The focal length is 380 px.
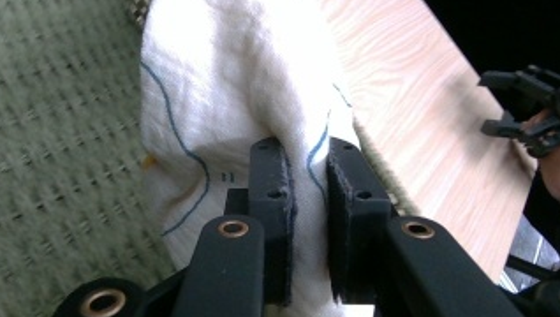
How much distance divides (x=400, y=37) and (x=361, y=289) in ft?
1.679

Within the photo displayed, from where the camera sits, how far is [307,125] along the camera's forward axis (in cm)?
9.1

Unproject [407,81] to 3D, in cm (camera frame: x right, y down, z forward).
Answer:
(16.3, -9.8, 49.0)

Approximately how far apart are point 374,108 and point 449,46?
27.7cm

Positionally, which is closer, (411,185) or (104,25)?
(104,25)

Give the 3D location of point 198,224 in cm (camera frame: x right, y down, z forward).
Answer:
(-2.8, 2.2, 12.9)

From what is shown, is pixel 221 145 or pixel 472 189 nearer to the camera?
pixel 221 145

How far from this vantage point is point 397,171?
0.399 meters

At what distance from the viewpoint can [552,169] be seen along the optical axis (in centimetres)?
51.8

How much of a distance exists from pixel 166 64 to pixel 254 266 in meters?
0.065

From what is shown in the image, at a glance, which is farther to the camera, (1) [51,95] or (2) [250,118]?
(1) [51,95]

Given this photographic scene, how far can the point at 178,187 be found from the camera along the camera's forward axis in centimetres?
12.8

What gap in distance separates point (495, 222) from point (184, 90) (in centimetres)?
47.7

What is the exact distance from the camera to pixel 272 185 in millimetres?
83

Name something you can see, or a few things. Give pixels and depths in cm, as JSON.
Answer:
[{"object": "white embroidered cloth", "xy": [236, 81], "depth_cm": 10.2}]

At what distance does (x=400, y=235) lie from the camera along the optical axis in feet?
0.233

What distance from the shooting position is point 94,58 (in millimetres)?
248

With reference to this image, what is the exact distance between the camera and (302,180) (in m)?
0.091
